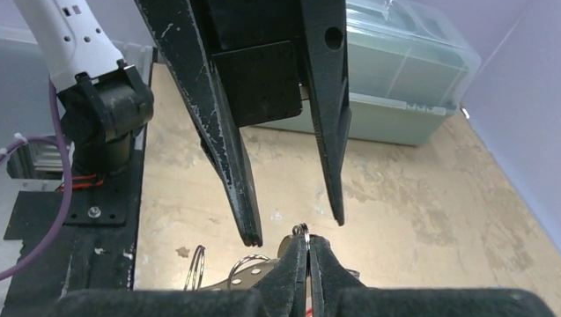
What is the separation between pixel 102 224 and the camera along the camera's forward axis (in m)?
0.468

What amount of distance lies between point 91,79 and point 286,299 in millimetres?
403

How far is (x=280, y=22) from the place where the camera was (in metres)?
0.177

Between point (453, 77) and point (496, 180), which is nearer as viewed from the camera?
point (453, 77)

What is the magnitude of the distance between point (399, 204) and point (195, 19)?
0.543 m

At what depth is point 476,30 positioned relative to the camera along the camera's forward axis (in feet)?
2.663

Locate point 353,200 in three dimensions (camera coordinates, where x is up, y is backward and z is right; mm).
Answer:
(-67, -608, 118)

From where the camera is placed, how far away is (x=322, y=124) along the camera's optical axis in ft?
0.530

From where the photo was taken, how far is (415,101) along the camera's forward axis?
64.8cm

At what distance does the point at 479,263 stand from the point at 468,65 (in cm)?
32.8

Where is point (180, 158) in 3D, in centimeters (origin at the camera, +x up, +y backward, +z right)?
(-0.1, -57.9, -14.5)

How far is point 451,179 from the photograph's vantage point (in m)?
0.713

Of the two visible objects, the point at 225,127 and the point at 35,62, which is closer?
the point at 225,127

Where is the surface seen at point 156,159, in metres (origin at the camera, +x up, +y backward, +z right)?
(-0.002, -0.567, -0.177)

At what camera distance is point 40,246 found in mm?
380

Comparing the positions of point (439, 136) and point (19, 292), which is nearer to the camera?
point (19, 292)

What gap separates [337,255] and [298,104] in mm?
361

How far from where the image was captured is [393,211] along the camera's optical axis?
0.614 meters

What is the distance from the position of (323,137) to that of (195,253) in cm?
36.3

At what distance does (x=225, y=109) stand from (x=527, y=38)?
2.790 feet

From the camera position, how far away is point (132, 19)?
0.713 m

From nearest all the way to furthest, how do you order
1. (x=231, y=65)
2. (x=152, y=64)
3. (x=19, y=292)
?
(x=231, y=65)
(x=19, y=292)
(x=152, y=64)

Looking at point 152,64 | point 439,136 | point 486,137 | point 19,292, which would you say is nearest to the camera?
point 19,292
